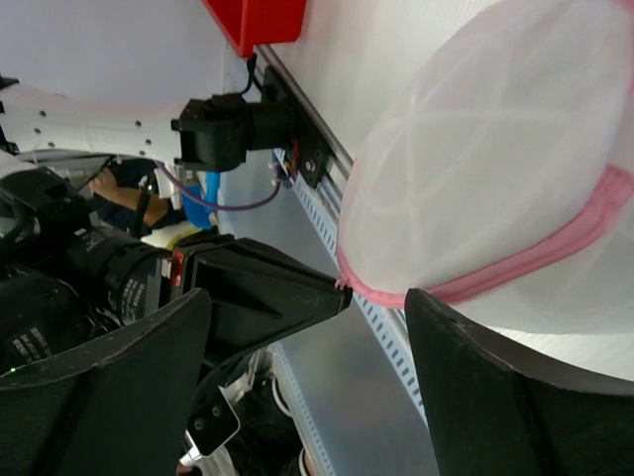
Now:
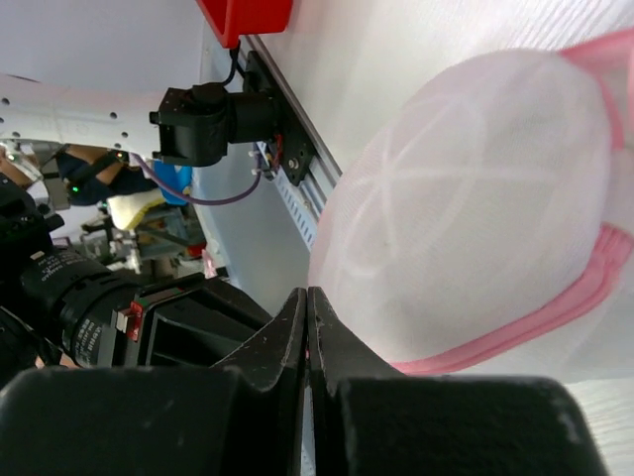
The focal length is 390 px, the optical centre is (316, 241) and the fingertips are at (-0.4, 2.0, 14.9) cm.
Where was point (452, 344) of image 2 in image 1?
[457, 274]
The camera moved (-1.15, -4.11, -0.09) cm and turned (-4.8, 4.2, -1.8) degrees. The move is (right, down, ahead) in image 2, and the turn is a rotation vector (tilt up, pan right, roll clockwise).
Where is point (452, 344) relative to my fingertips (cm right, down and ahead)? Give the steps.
Match in image 1: (457, 274)
Lens distortion: small
Corrected for the turn = (457, 274) rotated by (4.8, -4.2, 1.8) degrees = (424, 245)
Shift in y = 245 − 344 = -99 px
Pixels from centre = 245 − 241 = 4 px
Depth = (focal length × move down − pixels from centre × move ahead) ÷ shift = (390 × (-4.11) − 4 × (-0.09)) ÷ (-99) = (-1602.9 − (-0.36)) ÷ (-99) = -1602.54 ÷ (-99) = 16.2 cm
Right of the camera = (x − centre x) × depth ÷ focal length = (452 − 316) × 16.2 ÷ 390 = 5.6 cm
Down from the camera = (y − centre y) × depth ÷ focal length = (344 − 241) × 16.2 ÷ 390 = 4.3 cm
From the fingertips = (right, down, depth) − fingertips = (5.6, 4.3, 16.2) − (-0.4, 2.0, 14.9) = (6.0, 2.3, 1.3) cm
Is that point where the fingertips would close? no
